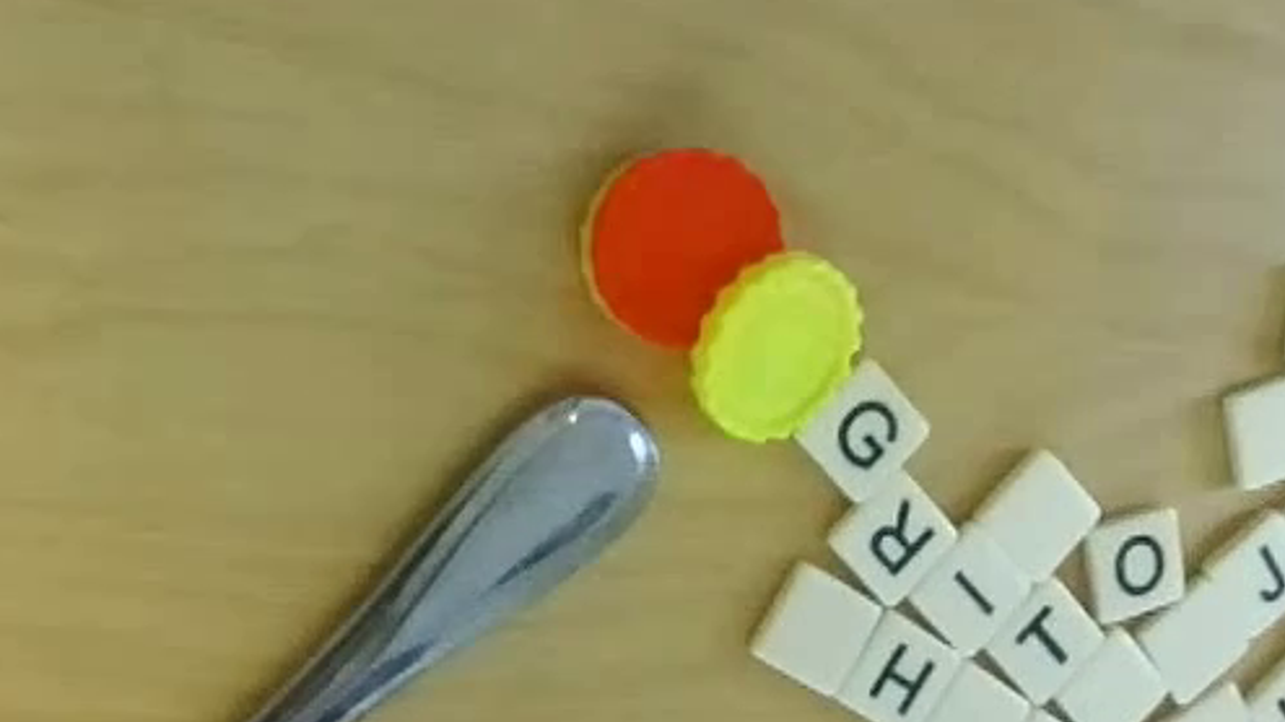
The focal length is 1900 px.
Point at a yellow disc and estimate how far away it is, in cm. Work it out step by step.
Location: (780, 344)
Edge pixels: (706, 421), (842, 271)
Span in pixels = √((842 - 706)² + (421 - 271)²) = 202 px
Actual span ≈ 3.3 cm
Depth = focal length × actual span / span in pixels = 1900 × 3.3 / 202 = 31.0 cm
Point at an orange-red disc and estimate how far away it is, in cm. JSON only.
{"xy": [676, 242], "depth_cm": 30.1}
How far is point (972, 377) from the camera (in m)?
0.338
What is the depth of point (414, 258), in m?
0.298
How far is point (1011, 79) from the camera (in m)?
0.328
